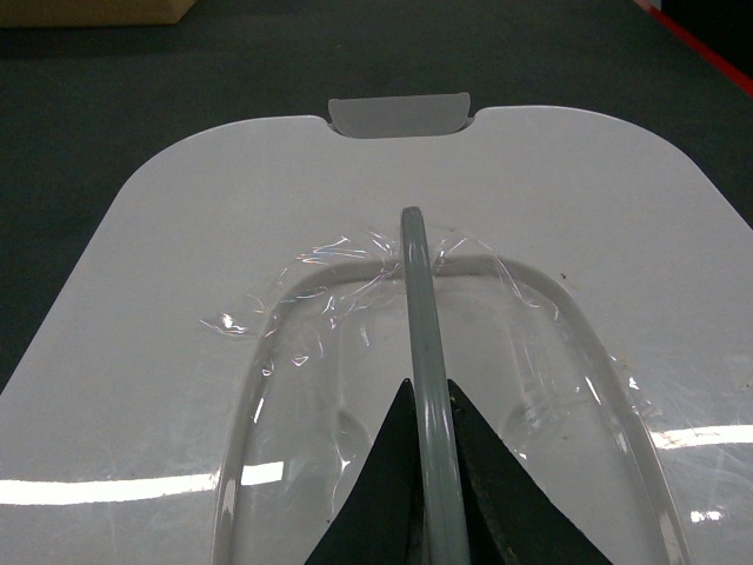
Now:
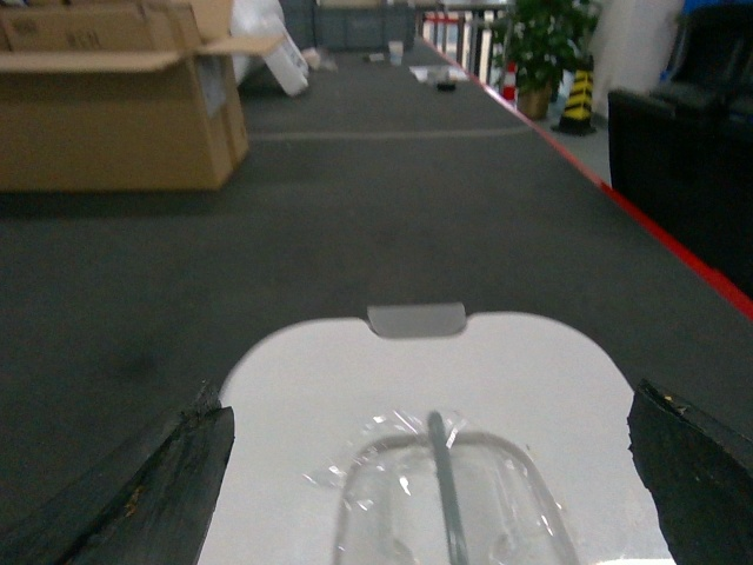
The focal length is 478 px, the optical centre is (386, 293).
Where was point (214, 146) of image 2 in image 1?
out of view
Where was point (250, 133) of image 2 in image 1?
out of view
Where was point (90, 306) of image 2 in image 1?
[19, 157]
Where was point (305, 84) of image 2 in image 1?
out of view
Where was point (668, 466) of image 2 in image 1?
on the gripper
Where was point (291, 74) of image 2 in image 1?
out of view
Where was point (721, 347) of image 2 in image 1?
out of view
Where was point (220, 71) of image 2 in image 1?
out of view
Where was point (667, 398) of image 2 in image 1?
on the gripper
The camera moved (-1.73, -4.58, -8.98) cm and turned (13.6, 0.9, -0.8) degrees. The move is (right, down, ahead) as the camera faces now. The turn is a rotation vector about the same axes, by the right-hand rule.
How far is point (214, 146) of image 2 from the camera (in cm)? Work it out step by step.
Same point in image 1: out of view, so can't triangulate
Depth by eye ≈ 90.5 cm
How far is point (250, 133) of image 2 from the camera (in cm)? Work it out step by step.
Same point in image 1: out of view, so can't triangulate
Depth by eye ≈ 124.3 cm
